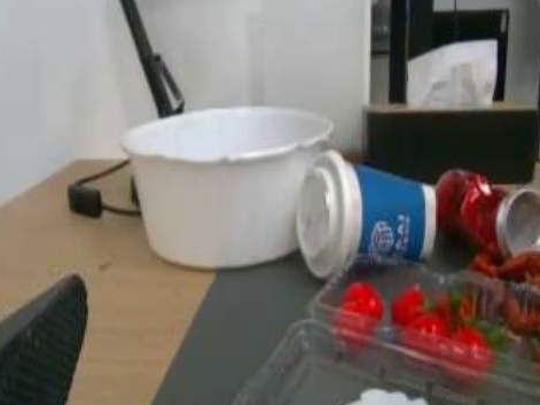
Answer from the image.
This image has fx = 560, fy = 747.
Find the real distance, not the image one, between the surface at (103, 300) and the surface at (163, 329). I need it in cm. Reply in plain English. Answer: Best guess: 8.0 cm.
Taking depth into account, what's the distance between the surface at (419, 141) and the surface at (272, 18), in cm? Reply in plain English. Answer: Around 24.3 cm.
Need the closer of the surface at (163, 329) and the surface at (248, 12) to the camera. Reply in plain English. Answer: Should be the surface at (163, 329).
